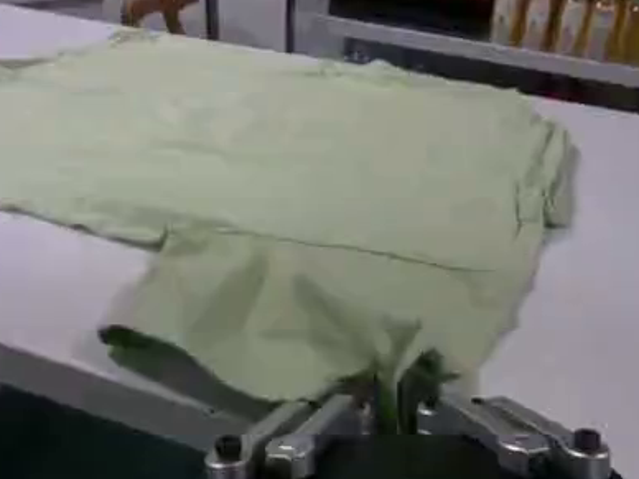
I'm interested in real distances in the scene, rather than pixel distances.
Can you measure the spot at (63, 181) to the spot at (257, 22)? Around 75.7 inches, point to point.
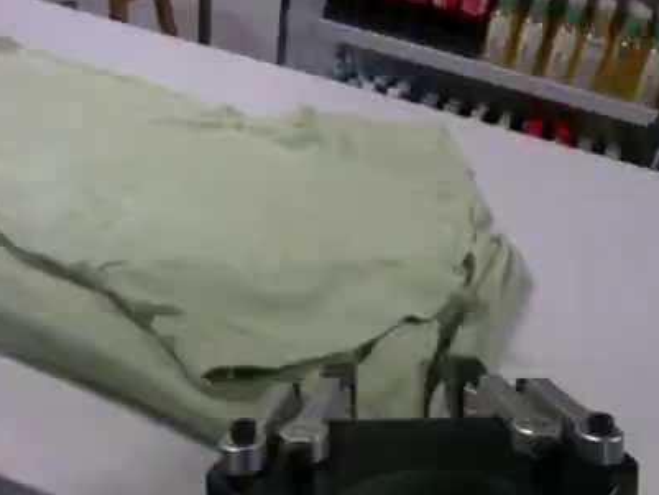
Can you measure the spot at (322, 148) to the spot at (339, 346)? Around 10.6 inches, point to point.
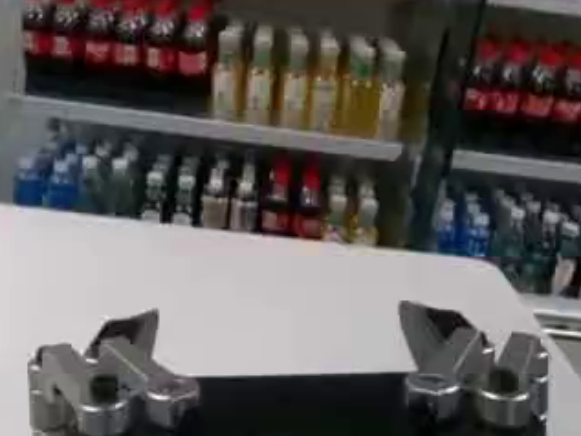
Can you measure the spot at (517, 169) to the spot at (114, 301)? Around 42.6 inches, point to point.
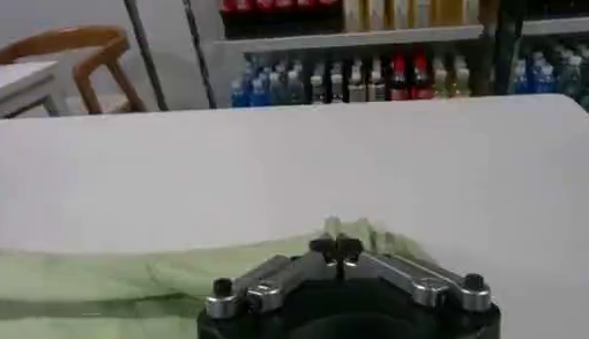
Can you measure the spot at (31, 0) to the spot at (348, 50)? Around 67.7 inches, point to point.
